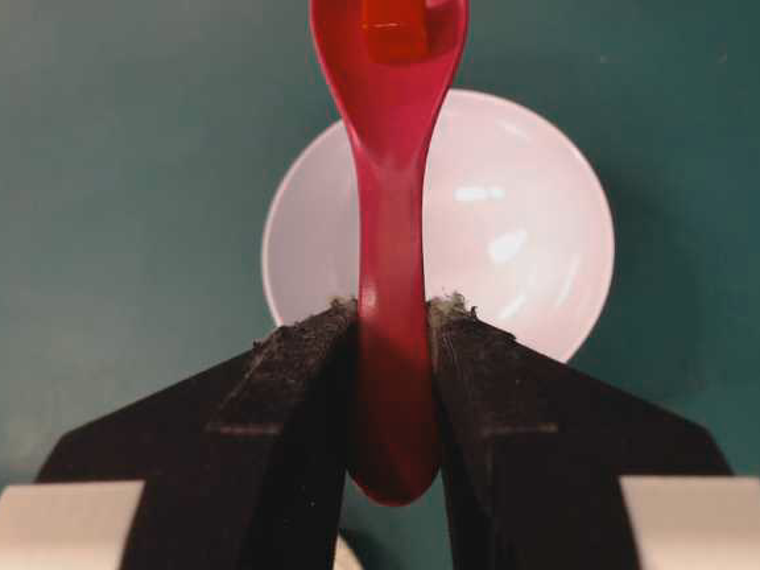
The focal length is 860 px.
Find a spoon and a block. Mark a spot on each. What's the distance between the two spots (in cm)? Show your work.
Spoon: pixel (391, 156), depth ≈ 16.8 cm
Block: pixel (393, 16), depth ≈ 16.8 cm
Gap across the image ≈ 2.7 cm
Depth gap = 16.8 − 16.8 = 0.0 cm
Distance = √(gap across the image² + depth gap²) = √(2.7² + 0.0²) = 2.7 cm
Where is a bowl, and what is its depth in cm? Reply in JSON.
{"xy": [541, 242], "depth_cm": 42.3}
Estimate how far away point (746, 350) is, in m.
0.408
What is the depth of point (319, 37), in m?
0.173
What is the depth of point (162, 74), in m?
0.525
